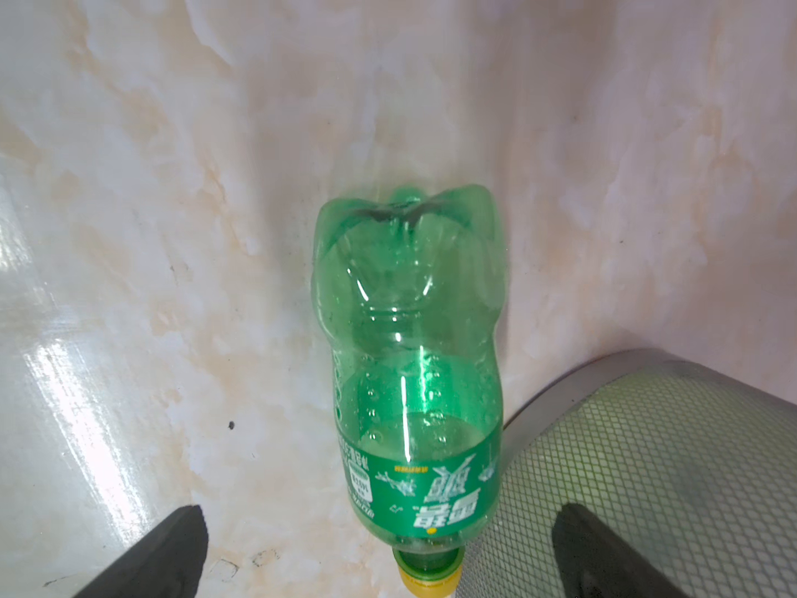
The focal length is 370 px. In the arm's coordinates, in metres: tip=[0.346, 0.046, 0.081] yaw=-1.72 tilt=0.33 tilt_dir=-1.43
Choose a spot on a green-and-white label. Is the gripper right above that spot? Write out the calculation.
Green-and-white label: at (420, 500)
Where the gripper would land: (342, 447)
Gap right in the picture ≈ 0.021 m
Gap up in the picture ≈ -0.013 m
Picture right, in the arm's axes = (cos(yaw), sin(yaw)) = (cos(-1.72), sin(-1.72)) = (-0.149, -0.989)
Picture up, in the arm's axes = (-sin(yaw), cos(yaw)) = (0.989, -0.149)
Move = gap right * picture right + gap up * picture up = 0.021 * (-0.149, -0.989) + (-0.013) * (0.989, -0.149) = (-0.016, -0.019) m
Target = tip + move = (0.346, 0.046) + (-0.016, -0.019) = (0.330, 0.027) m
Distance to move = sqrt((-0.016)^2 + (-0.019)^2) = 0.025 m
Lined up (within 0.02 m)? 0.025 >= 0.02, so no
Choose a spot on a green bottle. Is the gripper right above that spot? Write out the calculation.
Green bottle: at (431, 442)
Where the gripper would land: (342, 447)
Gap right in the picture ≈ 0.023 m
Gap up in the picture ≈ 0.009 m
Picture right, in the arm's axes = (cos(yaw), sin(yaw)) = (cos(-1.72), sin(-1.72)) = (-0.149, -0.989)
Picture up, in the arm's axes = (-sin(yaw), cos(yaw)) = (0.989, -0.149)
Move = gap right * picture right + gap up * picture up = 0.023 * (-0.149, -0.989) + 0.009 * (0.989, -0.149) = (0.005, -0.024) m
Target = tip + move = (0.346, 0.046) + (0.005, -0.024) = (0.351, 0.022) m
Distance to move = sqrt(0.005^2 + (-0.024)^2) = 0.025 m
Lined up (within 0.02 m)? 0.025 >= 0.02, so no
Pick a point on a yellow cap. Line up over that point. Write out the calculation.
Yellow cap: at (431, 590)
Where the gripper would land: (342, 447)
Gap right in the picture ≈ 0.036 m
Gap up in the picture ≈ -0.079 m
Picture right, in the arm's axes = (cos(yaw), sin(yaw)) = (cos(-1.72), sin(-1.72)) = (-0.149, -0.989)
Picture up, in the arm's axes = (-sin(yaw), cos(yaw)) = (0.989, -0.149)
Move = gap right * picture right + gap up * picture up = 0.036 * (-0.149, -0.989) + (-0.079) * (0.989, -0.149) = (-0.083, -0.024) m
Target = tip + move = (0.346, 0.046) + (-0.083, -0.024) = (0.263, 0.022) m
Distance to move = sqrt((-0.083)^2 + (-0.024)^2) = 0.086 m
Lined up before moving (within 0.02 m)? 0.086 >= 0.02, so no
